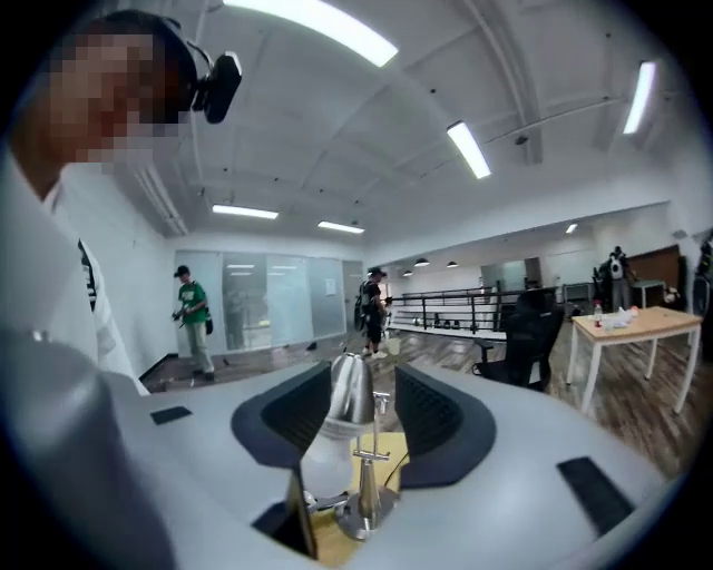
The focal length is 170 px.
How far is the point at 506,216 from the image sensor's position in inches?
98.18

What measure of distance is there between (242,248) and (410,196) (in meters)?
4.40

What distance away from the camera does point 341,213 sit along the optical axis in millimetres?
4704

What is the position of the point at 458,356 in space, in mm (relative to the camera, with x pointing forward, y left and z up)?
(2383, -1635, -1244)

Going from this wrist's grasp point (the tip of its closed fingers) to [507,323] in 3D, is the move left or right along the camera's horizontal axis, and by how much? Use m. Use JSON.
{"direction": "right", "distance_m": 0.952}

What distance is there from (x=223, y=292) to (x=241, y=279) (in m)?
0.51

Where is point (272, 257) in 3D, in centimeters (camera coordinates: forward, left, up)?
(403.1, 220.3, 59.4)

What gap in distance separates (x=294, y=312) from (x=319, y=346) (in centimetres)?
111.7

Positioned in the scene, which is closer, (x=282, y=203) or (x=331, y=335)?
(x=282, y=203)

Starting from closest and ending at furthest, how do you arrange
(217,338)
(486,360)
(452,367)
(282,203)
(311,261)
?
(486,360) < (452,367) < (217,338) < (282,203) < (311,261)

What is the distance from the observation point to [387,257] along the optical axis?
5.05 meters

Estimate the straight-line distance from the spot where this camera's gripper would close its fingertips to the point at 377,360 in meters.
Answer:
3.00

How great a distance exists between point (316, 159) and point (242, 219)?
2460 mm

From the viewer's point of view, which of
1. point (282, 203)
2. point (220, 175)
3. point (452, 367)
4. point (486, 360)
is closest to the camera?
point (486, 360)

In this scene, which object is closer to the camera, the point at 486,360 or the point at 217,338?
the point at 486,360

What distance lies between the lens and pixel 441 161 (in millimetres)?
2693

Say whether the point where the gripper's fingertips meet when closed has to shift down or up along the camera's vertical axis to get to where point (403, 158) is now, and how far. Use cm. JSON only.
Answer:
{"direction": "up", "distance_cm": 237.3}

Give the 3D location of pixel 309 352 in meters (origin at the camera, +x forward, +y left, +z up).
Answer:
(3.447, 1.075, -1.567)

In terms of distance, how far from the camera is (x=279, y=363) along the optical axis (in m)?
2.82

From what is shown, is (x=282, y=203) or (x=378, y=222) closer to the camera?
(x=282, y=203)

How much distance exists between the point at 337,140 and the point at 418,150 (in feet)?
4.75

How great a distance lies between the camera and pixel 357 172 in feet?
10.27

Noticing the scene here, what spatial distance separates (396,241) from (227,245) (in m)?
4.42

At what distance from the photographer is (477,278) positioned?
18.720 ft

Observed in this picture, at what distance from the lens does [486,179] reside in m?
2.64

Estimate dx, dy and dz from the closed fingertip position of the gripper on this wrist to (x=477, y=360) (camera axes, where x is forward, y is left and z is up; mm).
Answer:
(2000, -1812, -1152)

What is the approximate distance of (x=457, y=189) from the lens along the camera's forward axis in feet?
10.36
